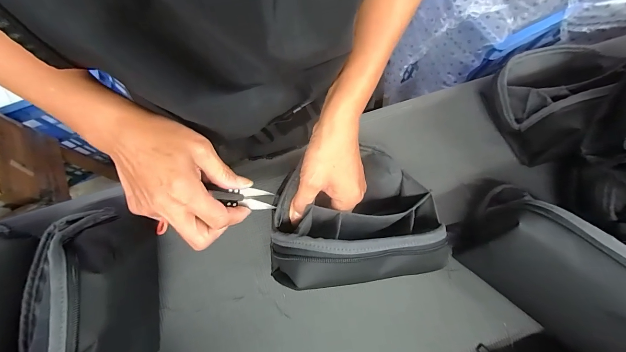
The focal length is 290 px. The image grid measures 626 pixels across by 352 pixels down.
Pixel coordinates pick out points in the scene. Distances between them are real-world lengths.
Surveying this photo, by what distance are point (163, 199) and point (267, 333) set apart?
26.4 centimetres

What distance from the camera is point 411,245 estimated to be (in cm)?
25.7

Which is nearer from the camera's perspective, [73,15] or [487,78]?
[73,15]

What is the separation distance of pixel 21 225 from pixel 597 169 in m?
0.672

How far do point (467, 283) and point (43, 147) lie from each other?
1.071 meters

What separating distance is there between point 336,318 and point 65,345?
30.0 cm

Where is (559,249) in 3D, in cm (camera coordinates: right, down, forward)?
(21.2, 6.3, 25.3)

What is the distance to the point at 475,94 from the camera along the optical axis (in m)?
0.433

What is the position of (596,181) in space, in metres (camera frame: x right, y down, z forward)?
(0.318, 0.007, 0.328)

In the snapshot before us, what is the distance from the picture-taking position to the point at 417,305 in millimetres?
398

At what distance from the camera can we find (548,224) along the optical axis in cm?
25.6

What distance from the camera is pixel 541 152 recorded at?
0.363m

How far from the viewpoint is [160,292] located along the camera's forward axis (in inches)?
13.47

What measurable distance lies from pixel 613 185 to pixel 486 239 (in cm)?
15.9

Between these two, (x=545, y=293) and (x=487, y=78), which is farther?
(x=487, y=78)

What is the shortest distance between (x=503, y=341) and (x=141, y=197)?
1.372ft

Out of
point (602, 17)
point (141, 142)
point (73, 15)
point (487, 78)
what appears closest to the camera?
point (73, 15)

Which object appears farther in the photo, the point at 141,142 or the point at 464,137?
the point at 464,137

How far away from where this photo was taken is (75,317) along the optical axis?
9.10 inches

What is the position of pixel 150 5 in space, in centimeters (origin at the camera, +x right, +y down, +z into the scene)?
(-8.5, -8.9, 15.2)

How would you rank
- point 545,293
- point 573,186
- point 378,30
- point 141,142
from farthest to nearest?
1. point 573,186
2. point 545,293
3. point 378,30
4. point 141,142

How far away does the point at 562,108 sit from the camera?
323 mm

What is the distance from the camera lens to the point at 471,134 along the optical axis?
427 millimetres
